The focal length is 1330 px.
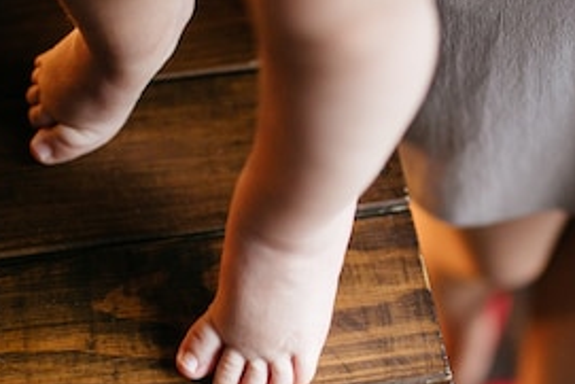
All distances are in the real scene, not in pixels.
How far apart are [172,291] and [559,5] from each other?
25 centimetres

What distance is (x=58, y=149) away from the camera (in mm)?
740

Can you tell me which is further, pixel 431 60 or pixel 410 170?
pixel 410 170

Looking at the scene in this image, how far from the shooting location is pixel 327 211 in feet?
1.98

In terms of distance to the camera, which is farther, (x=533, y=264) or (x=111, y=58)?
(x=533, y=264)

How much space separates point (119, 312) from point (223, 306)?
0.24 feet

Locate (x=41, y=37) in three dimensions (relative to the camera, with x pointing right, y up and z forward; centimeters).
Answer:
(-15, 9, 80)

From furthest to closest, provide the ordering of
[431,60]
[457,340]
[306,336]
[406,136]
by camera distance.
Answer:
[457,340] → [406,136] → [306,336] → [431,60]

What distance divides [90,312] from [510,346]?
0.67m

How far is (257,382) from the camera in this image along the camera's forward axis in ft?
2.21

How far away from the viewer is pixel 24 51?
0.79 metres

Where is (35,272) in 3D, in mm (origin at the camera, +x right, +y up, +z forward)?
(-136, -43, 715)

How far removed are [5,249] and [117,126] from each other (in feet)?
0.31

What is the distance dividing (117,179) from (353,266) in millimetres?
141

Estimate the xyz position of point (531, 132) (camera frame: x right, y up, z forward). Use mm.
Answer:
(136, 33, 744)

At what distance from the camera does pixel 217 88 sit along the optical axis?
786mm

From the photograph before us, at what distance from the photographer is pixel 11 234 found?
73 cm

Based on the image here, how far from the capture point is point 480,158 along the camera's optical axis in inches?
30.1

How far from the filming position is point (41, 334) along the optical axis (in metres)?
0.70

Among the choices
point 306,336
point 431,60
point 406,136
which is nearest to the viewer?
point 431,60

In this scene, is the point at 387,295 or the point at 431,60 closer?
the point at 431,60

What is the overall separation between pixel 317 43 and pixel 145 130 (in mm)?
290

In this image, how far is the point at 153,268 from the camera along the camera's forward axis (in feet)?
2.36
